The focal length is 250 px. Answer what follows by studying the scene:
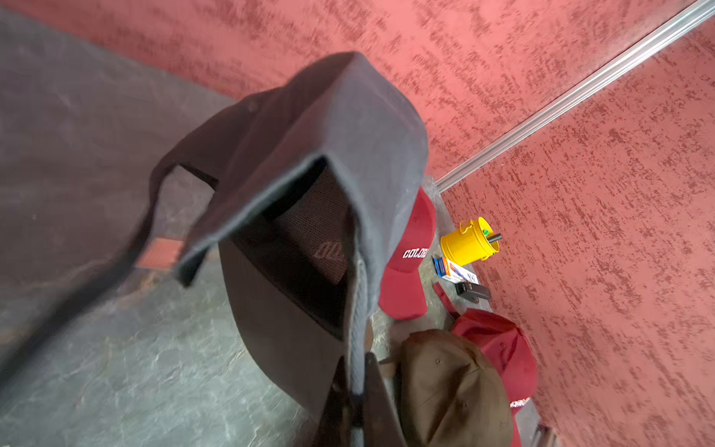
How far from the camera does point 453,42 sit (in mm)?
448

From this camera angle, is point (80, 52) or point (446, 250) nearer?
point (80, 52)

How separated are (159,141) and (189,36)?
146 millimetres

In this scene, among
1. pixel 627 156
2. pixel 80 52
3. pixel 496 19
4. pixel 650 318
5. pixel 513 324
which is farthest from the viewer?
pixel 627 156

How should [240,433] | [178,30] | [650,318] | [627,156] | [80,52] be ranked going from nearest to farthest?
[240,433]
[80,52]
[178,30]
[650,318]
[627,156]

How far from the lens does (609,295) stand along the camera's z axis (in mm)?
636

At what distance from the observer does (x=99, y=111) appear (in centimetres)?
26.8

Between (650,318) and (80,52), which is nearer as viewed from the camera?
(80,52)

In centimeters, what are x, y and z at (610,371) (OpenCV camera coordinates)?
(61.5, 33.7, 62.5)

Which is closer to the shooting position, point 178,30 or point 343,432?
point 343,432

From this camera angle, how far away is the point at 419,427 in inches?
13.24

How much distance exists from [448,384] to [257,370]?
25.7cm

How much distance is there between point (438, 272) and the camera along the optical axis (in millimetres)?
628

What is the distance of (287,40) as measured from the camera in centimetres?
37.1

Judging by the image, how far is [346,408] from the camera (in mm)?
70

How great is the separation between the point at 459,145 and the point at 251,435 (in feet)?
2.56

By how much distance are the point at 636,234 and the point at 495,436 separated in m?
0.61

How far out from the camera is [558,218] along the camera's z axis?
716 millimetres

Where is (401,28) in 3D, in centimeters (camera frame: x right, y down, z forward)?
(6.9, -28.7, 40.1)

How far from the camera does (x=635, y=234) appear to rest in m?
0.61

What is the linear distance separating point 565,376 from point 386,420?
88.7 centimetres

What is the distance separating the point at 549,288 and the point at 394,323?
548 mm

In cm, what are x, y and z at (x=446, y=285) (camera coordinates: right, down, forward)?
(21.9, 14.2, 63.5)
